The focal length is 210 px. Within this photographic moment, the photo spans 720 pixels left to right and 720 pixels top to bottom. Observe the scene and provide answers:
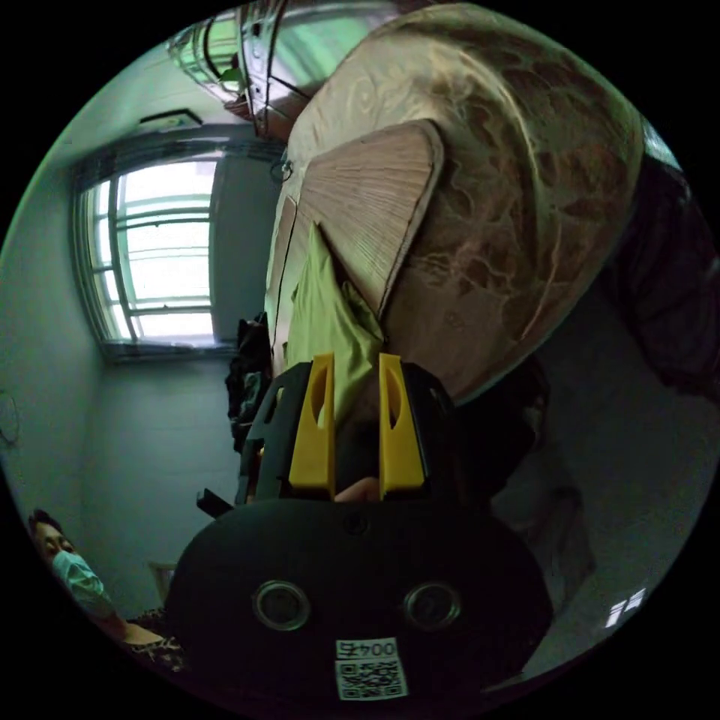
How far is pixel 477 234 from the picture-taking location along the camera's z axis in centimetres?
16.0

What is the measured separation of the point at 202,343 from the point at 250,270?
1.556 metres

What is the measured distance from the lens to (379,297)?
0.801 ft

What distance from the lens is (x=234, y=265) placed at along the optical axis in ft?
7.508

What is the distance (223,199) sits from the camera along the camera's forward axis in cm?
166.2

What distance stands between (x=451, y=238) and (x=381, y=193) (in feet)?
0.428

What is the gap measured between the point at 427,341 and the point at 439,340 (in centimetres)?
1.4

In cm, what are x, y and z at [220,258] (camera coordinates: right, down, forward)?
(-187.4, -142.6, 215.9)

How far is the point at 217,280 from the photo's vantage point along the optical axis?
7.737 feet

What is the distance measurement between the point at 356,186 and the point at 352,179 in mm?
40

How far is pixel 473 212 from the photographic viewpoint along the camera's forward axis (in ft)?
0.486

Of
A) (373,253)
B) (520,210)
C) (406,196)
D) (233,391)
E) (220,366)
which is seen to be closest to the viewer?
(520,210)

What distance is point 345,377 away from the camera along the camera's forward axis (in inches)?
12.22

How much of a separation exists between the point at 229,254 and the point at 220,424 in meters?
2.351

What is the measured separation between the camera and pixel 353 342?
286 mm

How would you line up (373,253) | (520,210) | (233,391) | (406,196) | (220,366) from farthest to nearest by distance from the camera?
(220,366), (233,391), (373,253), (406,196), (520,210)

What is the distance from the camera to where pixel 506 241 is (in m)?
0.152

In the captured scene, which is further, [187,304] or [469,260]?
[187,304]

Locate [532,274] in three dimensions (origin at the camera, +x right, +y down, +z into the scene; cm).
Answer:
(16.6, -9.2, 15.4)

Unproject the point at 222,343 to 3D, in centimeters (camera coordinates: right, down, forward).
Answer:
(-240.9, -41.3, 309.0)

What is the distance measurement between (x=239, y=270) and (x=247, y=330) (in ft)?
4.307

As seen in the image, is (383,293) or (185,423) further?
(185,423)
